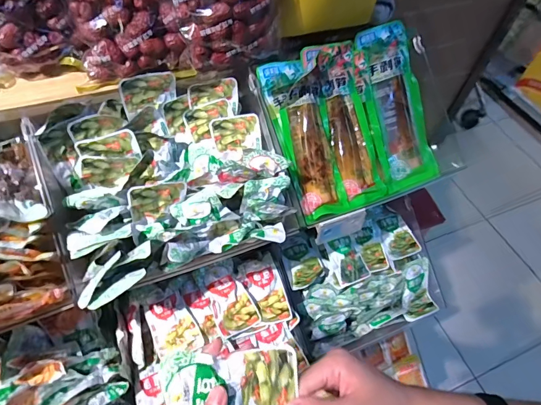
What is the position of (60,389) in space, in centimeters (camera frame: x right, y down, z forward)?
(-30.3, 27.0, 52.8)

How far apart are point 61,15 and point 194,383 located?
0.462 meters

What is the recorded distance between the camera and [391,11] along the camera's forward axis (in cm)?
62.4

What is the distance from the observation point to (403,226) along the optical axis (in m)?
0.775

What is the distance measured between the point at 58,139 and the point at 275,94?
307mm

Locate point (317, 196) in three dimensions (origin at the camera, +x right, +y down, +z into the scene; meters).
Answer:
(0.071, -0.010, 0.561)

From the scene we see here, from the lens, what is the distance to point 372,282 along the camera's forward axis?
729mm

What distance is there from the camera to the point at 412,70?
0.626 meters

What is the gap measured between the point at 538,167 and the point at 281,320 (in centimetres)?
248.7

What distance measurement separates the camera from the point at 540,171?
236.5 cm

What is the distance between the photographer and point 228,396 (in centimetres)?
32.5

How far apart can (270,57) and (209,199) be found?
0.228 metres

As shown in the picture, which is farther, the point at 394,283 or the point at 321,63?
the point at 394,283

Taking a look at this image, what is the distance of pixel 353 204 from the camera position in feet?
1.935

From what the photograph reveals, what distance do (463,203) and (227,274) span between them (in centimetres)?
185.7

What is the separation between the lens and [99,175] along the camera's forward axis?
18.79 inches

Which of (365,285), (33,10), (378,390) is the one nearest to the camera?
(378,390)

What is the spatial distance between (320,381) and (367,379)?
1.75 inches

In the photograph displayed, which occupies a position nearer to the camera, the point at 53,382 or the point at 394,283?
the point at 53,382

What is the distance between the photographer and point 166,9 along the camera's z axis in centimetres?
47.4

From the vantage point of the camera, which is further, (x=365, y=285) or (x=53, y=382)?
(x=365, y=285)

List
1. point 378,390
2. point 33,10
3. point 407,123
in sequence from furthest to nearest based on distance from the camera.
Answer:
point 407,123 > point 33,10 > point 378,390

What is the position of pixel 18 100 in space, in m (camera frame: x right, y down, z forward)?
(-0.331, -0.133, 0.482)
